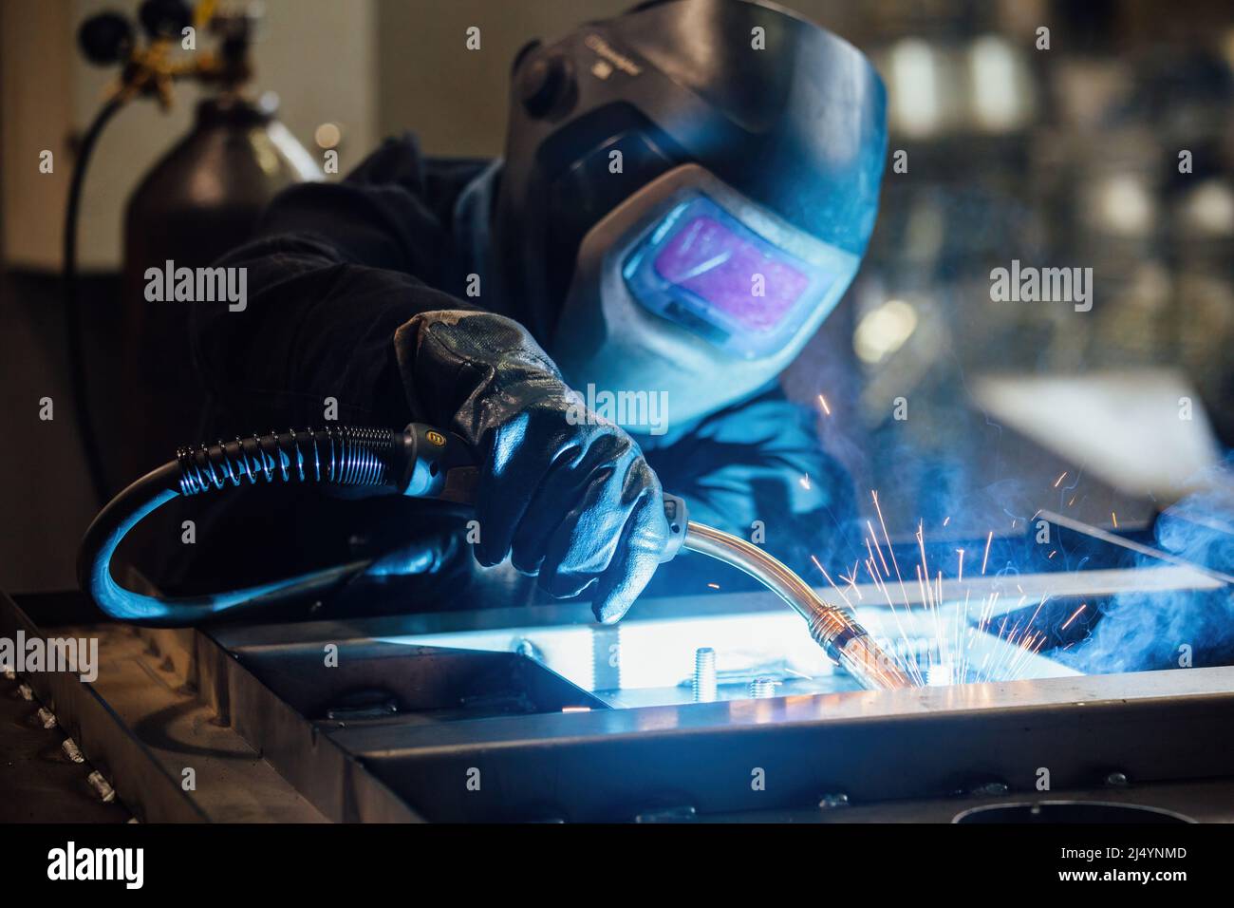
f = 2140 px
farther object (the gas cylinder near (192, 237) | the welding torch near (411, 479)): gas cylinder
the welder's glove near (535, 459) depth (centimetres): 144
